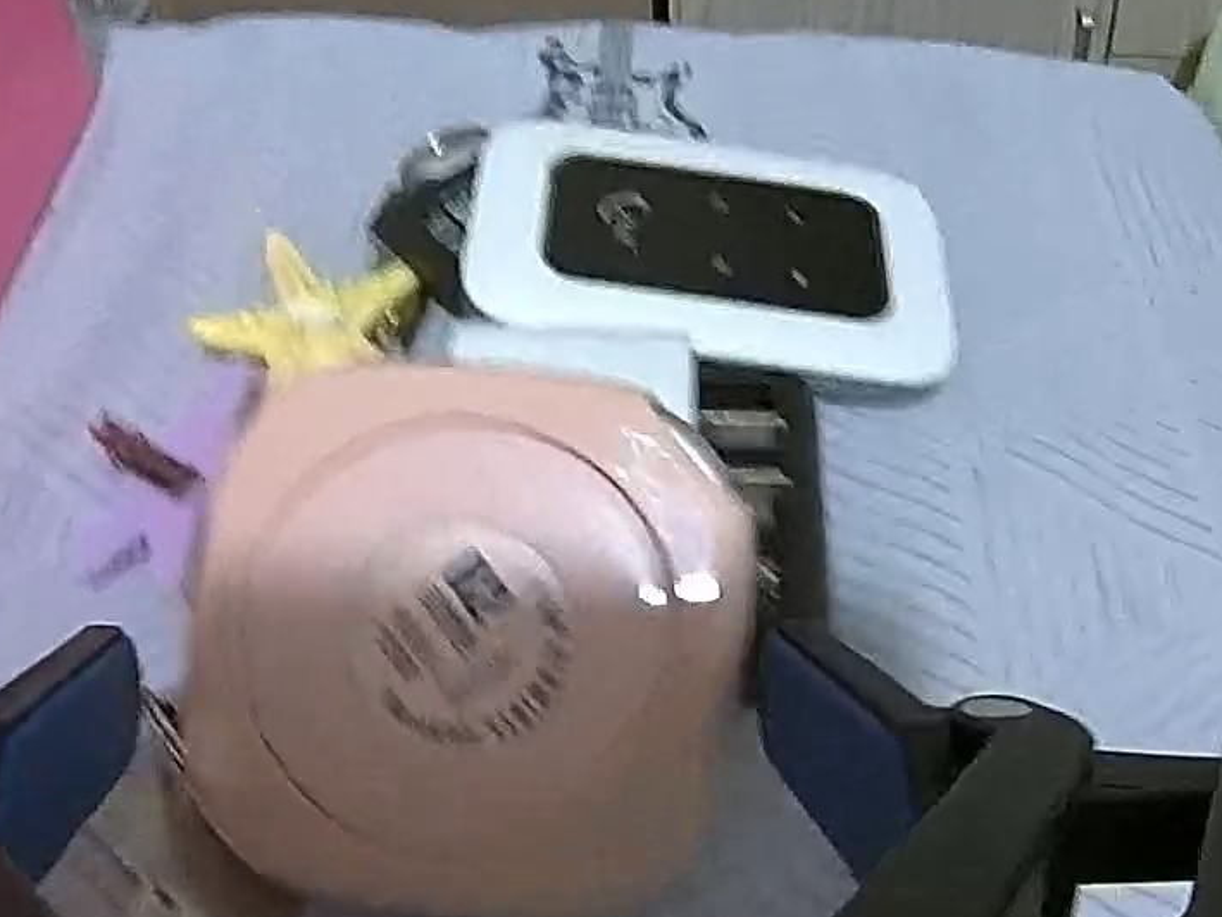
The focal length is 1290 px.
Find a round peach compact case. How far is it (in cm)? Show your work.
Pixel: (467, 592)
Endpoints: (443, 914), (496, 370)
Span in the image = √((496 − 443)² + (914 − 370)²) = 547 px
True span ≈ 7.0 cm
Depth = focal length × true span ÷ span in the image = 1290 × 7.0 ÷ 547 = 16.5 cm
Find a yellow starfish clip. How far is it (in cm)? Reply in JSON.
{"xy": [314, 326], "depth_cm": 25.3}
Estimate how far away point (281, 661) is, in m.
0.16
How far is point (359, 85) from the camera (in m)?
0.34
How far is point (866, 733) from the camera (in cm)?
10.2
